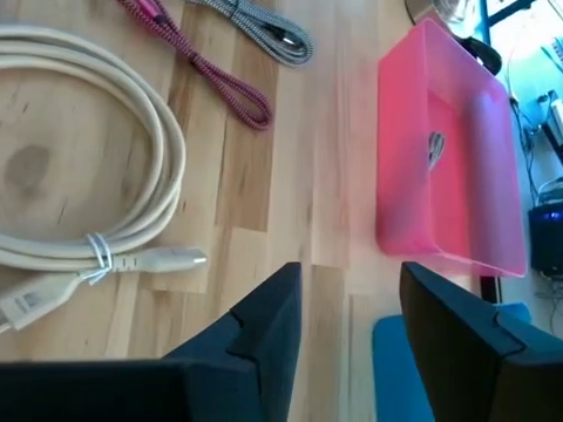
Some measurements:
[request] What depth would a depth sensor at the camera report for pixel (529, 329) in inches? Number only.
[reply] 2.4
[request] How far back from the lens is pixel (222, 328) in inches? Number only.
[reply] 2.7
[request] Next: pixel (427, 163) or pixel (165, 20), which is closer to the camera?
[reply] pixel (165, 20)
[request] Tell me how far into the scene pixel (406, 397) sits, measured from the camera. Measure in inches. Number only.
[reply] 11.6
[request] Work out how far pixel (174, 271) is from the camera's viewpoint. Measure in inches. Number only.
[reply] 9.9
